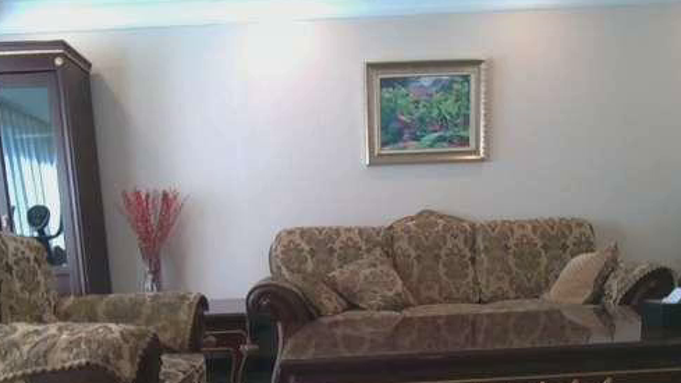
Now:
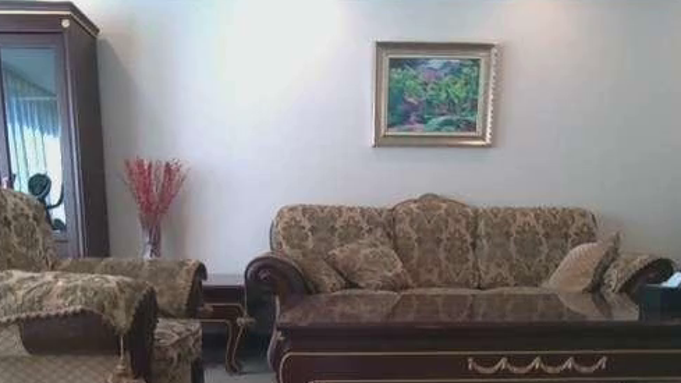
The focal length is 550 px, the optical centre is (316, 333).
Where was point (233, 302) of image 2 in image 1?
[235, 330]
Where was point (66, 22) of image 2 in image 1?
[59, 60]
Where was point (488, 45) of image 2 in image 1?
[477, 61]
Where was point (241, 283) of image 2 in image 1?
[243, 310]
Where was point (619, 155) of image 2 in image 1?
[613, 163]
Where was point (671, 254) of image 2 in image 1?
[671, 260]
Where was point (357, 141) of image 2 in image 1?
[351, 161]
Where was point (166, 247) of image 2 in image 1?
[167, 275]
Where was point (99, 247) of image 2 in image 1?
[100, 278]
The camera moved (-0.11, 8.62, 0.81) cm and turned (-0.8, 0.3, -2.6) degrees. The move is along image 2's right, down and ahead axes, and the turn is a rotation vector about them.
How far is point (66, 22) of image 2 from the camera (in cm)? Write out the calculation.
In image 1: (59, 60)
Lens distortion: small
Corrected for the turn = (59, 60) rotated by (0.8, -0.3, 2.6) degrees = (67, 38)
Parallax in y = 38 - 22 = 16 px
Pixels from centre = 38 - 333 = -295 px
Depth = (focal length · move down - pixels from centre · move ahead) / parallax = (550 · 8.62 - (-295) · 0.81) / 16 = (4741 - (-238.95)) / 16 = 4979.95 / 16 = 311.2 cm
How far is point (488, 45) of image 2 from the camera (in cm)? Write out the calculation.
In image 1: (477, 61)
Lens distortion: small
Corrected for the turn = (477, 61) rotated by (0.8, -0.3, 2.6) degrees = (487, 59)
Parallax in y = 59 - 45 = 14 px
Pixels from centre = 59 - 333 = -274 px
Depth = (focal length · move down - pixels from centre · move ahead) / parallax = (550 · 8.62 - (-274) · 0.81) / 14 = (4741 - (-221.94)) / 14 = 4962.94 / 14 = 354.5 cm
